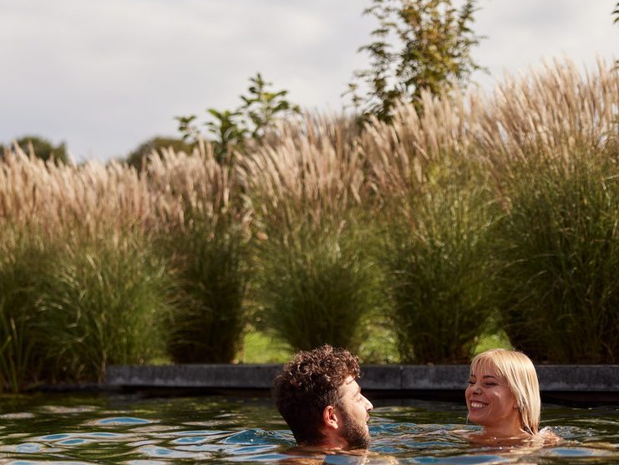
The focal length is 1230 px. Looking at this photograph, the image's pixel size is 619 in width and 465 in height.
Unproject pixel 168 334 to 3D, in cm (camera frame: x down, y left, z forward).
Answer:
(79, 109, 952)

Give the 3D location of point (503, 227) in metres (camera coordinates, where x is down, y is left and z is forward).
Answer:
(-0.03, -1.25, 7.95)

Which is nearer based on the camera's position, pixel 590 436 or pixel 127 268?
pixel 590 436

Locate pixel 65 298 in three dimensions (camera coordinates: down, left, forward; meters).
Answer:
(0.49, 1.83, 9.25)

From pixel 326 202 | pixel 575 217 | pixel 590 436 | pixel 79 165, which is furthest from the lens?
pixel 79 165

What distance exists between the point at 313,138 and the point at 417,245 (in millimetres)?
2349

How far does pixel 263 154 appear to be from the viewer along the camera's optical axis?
9872 mm

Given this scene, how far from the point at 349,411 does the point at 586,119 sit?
12.6 feet

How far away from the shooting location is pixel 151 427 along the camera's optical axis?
6.31 metres

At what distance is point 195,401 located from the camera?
813 cm

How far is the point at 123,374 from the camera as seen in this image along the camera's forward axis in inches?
359

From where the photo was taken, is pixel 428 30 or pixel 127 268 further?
pixel 428 30

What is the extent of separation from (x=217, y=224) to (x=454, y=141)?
2249 millimetres

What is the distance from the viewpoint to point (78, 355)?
9.35 m

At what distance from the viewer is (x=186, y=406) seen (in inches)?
306

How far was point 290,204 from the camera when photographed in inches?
360

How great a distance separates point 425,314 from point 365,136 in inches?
85.1

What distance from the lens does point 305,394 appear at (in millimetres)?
5005

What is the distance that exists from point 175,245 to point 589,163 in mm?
3761

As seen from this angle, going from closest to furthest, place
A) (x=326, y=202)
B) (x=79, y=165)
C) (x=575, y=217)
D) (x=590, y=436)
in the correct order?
(x=590, y=436) < (x=575, y=217) < (x=326, y=202) < (x=79, y=165)

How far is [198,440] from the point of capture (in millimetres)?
5616

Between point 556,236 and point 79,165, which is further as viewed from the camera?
point 79,165

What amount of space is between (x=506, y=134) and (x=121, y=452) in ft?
14.0
